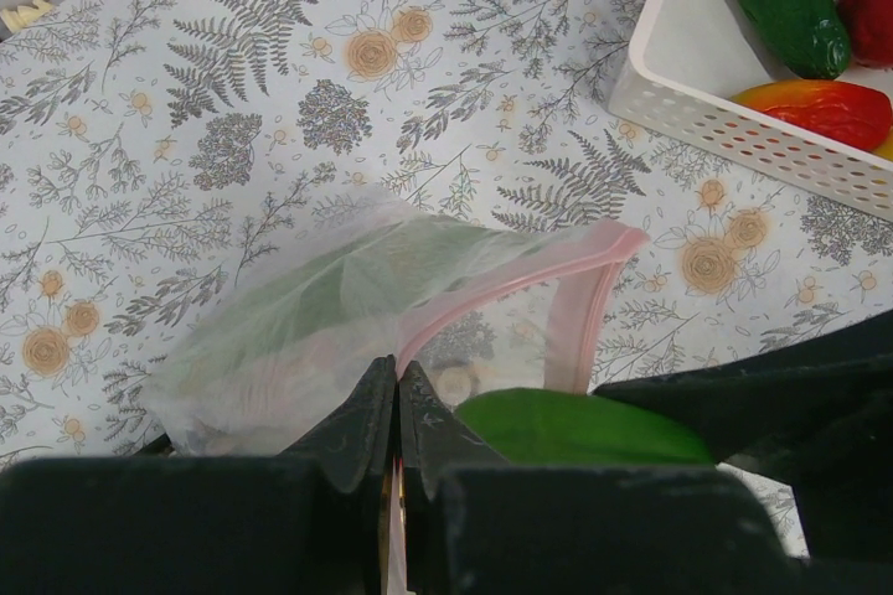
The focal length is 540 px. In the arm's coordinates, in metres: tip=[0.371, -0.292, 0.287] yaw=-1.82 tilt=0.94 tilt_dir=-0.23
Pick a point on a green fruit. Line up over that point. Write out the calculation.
Green fruit: pixel (798, 25)
Going straight down, the gripper lands at: (410, 349)
Offset right in the picture ~ 0.276 m
Offset up in the picture ~ 0.231 m
Picture right, in the arm's axes = (cos(yaw), sin(yaw)) = (cos(-1.82), sin(-1.82)) = (-0.247, -0.969)
Picture up, in the arm's axes = (-sin(yaw), cos(yaw)) = (0.969, -0.247)
Move = offset right * picture right + offset up * picture up = 0.276 * (-0.247, -0.969) + 0.231 * (0.969, -0.247) = (0.156, -0.325) m
New position = tip + move = (0.371, -0.292) + (0.156, -0.325) = (0.527, -0.617) m
Length of the move = sqrt(0.156**2 + (-0.325)**2) = 0.361 m
Already lined up (within 0.02 m)? 0.361 >= 0.02, so no
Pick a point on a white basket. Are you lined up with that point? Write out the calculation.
White basket: pixel (698, 58)
Going straight down, the gripper lands at: (410, 349)
Offset right in the picture ~ 0.225 m
Offset up in the picture ~ 0.227 m
Picture right, in the arm's axes = (cos(yaw), sin(yaw)) = (cos(-1.82), sin(-1.82)) = (-0.247, -0.969)
Picture up, in the arm's axes = (-sin(yaw), cos(yaw)) = (0.969, -0.247)
Move = offset right * picture right + offset up * picture up = 0.225 * (-0.247, -0.969) + 0.227 * (0.969, -0.247) = (0.164, -0.274) m
New position = tip + move = (0.371, -0.292) + (0.164, -0.274) = (0.535, -0.566) m
Length of the move = sqrt(0.164**2 + (-0.274)**2) = 0.319 m
Lined up (within 0.02 m)? 0.319 >= 0.02, so no
